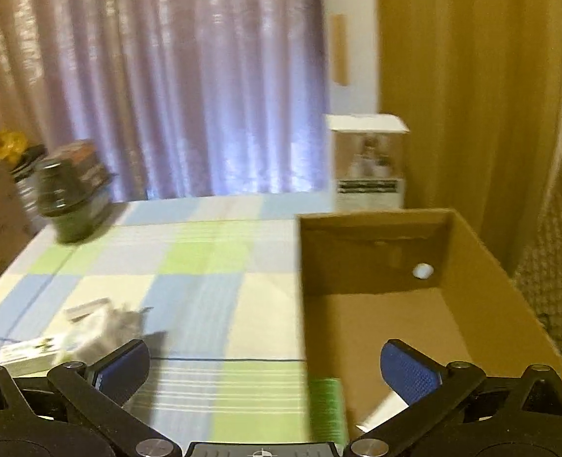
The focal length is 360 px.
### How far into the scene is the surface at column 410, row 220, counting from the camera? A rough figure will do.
448 mm

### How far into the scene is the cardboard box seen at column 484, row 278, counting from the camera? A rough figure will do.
363 mm

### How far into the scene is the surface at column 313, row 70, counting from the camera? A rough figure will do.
1433 mm

